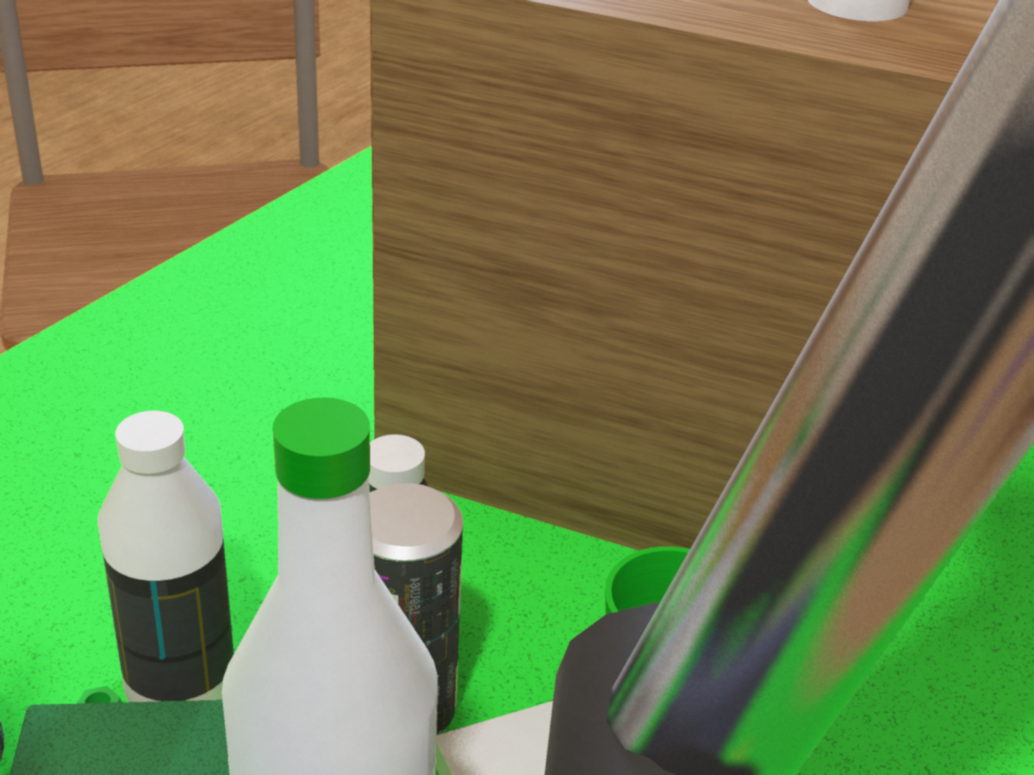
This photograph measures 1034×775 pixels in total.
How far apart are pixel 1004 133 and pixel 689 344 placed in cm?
42.9

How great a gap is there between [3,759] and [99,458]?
237mm

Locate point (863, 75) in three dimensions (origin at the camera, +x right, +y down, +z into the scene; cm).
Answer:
(15.7, -14.1, 65.3)

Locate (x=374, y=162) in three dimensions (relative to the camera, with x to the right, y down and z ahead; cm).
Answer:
(-7.7, -12.1, 78.0)

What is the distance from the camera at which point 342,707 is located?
0.480 metres

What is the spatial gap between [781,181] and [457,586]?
24.8cm

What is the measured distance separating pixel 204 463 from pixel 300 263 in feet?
0.811

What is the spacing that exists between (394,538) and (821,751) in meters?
0.256

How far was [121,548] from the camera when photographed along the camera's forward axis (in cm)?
67.0

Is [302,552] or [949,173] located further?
[302,552]

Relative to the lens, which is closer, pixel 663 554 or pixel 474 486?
pixel 663 554

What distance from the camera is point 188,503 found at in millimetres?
673

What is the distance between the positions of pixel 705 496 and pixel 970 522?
0.416 metres

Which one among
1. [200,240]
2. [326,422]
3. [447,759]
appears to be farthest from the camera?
[200,240]

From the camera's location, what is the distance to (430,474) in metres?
0.889

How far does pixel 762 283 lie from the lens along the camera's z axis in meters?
0.730

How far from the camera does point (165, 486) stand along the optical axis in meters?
0.665

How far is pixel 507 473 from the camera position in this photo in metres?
0.864

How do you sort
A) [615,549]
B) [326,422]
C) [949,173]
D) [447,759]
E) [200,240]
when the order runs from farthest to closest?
1. [200,240]
2. [615,549]
3. [447,759]
4. [326,422]
5. [949,173]

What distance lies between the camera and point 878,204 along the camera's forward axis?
68.4 centimetres

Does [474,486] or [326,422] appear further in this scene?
[474,486]

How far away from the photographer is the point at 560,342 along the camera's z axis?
79.7 cm

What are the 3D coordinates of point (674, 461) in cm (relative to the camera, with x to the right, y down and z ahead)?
(8.8, 4.2, 81.2)
